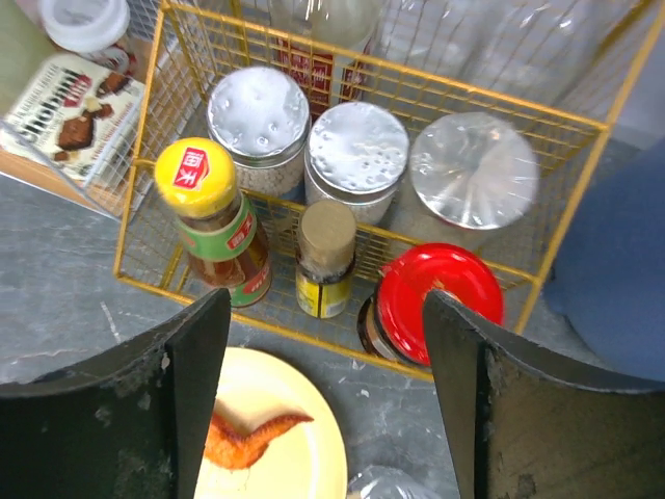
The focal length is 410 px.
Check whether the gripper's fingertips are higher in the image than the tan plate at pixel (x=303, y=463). Yes.
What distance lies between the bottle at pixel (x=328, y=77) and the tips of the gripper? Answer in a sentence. The bottle at pixel (x=328, y=77) sits 153 mm from the gripper's fingertips.
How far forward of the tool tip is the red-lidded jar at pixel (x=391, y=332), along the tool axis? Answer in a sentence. The fingertips would draw level with the red-lidded jar at pixel (x=391, y=332) after a forward move of 19 mm.
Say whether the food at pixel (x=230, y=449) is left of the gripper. Yes.
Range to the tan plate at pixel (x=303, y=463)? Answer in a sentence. From the lens, the tan plate is about 342 mm away.
